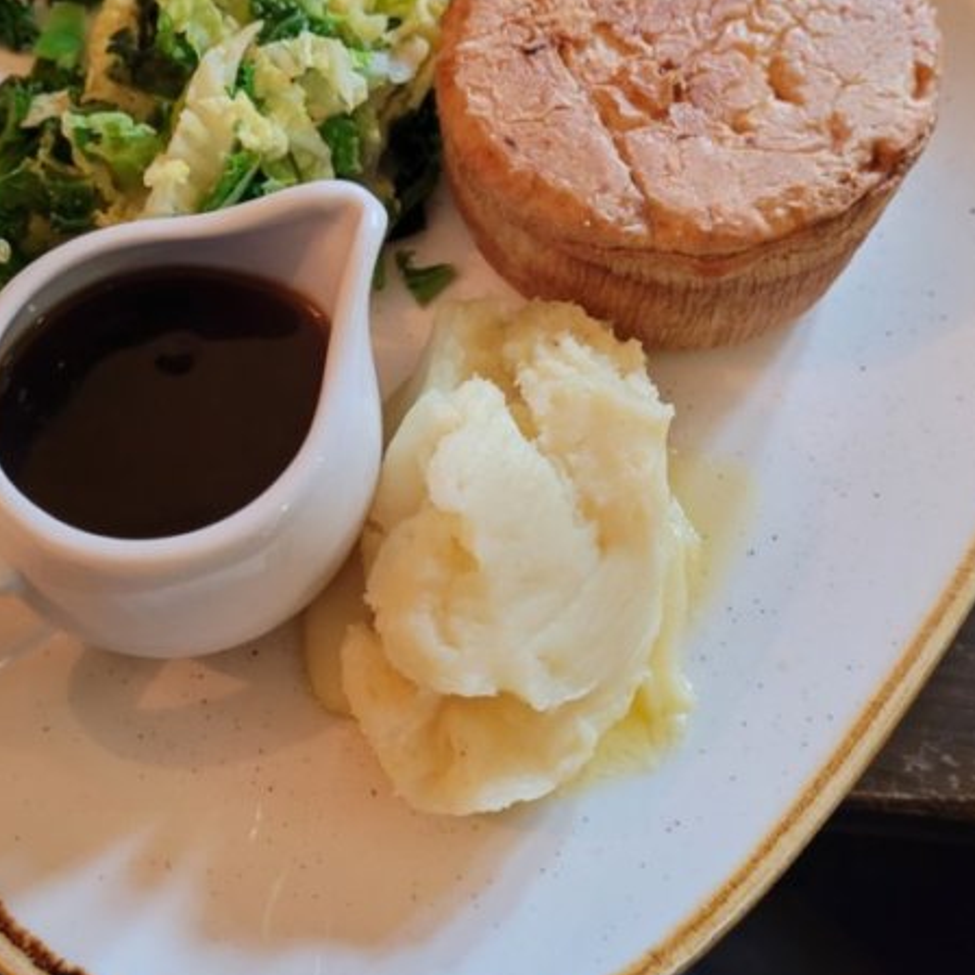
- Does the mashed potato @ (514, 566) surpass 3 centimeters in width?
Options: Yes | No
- Yes
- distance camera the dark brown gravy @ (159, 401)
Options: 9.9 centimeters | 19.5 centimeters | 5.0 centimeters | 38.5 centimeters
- 38.5 centimeters
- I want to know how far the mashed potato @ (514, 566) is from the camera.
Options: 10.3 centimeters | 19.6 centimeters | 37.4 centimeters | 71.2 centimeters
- 37.4 centimeters
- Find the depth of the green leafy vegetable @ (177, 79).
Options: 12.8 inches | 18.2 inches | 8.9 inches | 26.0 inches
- 18.2 inches
